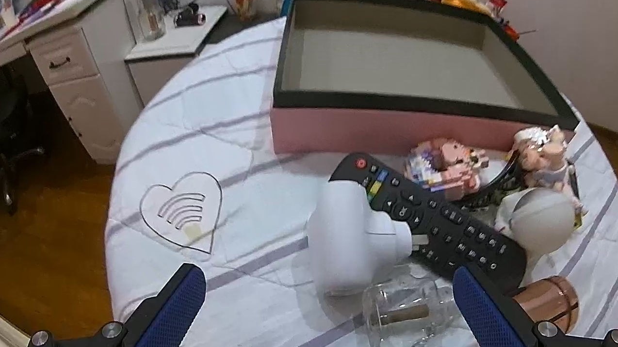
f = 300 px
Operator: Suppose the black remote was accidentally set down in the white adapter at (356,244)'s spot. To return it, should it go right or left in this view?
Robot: right
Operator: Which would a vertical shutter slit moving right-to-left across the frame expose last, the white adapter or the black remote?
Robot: the white adapter
